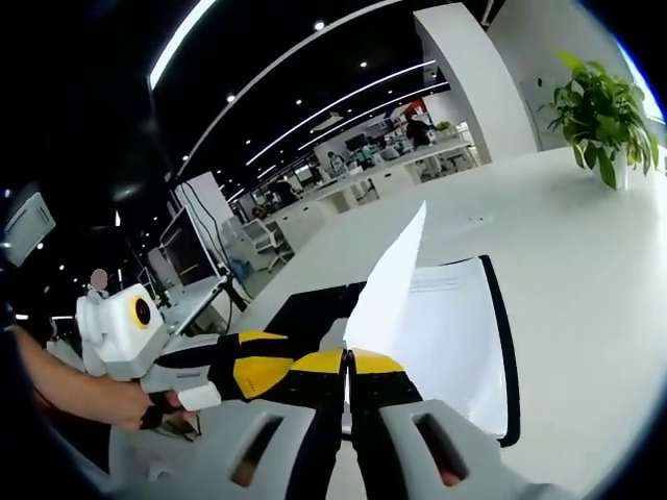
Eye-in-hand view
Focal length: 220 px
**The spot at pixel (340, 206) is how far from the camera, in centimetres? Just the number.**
333.8

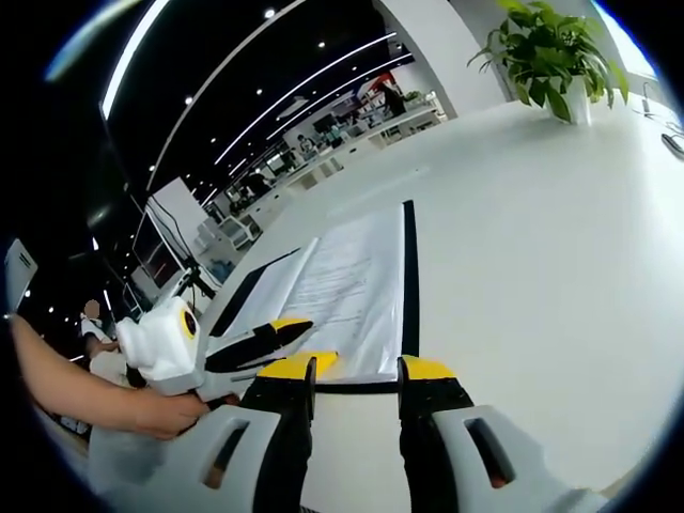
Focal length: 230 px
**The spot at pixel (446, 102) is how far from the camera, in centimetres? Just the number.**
203.9

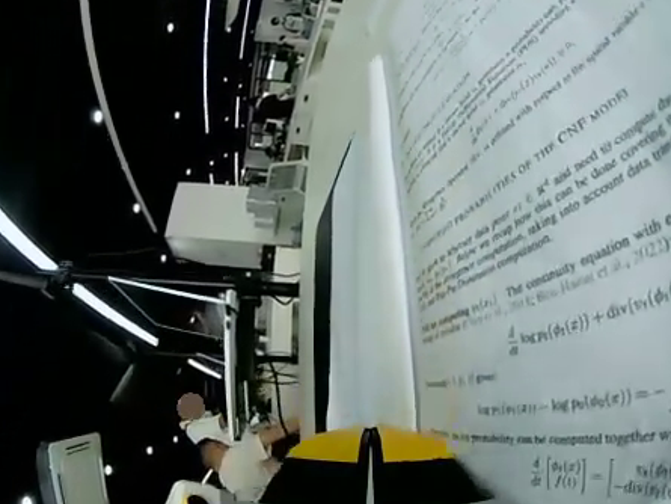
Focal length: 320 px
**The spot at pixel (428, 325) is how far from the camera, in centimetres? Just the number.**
10.0

